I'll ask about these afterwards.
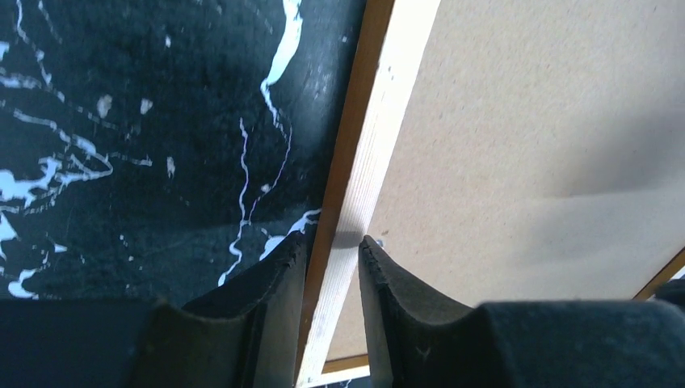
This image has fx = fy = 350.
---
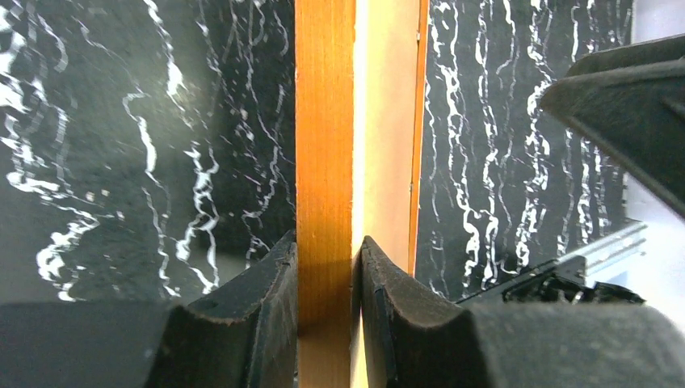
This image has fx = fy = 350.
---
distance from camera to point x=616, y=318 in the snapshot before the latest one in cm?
About 3.2 centimeters from the camera.
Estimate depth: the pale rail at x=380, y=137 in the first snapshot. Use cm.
13.0 centimeters from the camera.
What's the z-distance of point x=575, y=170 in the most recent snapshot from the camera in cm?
Roughly 57.8 centimeters from the viewpoint.
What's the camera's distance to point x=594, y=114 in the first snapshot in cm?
Close to 16.3 centimeters.
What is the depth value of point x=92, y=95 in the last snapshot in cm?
29.2 centimeters from the camera.
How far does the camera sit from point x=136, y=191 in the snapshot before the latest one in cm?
13.0 centimeters or so.
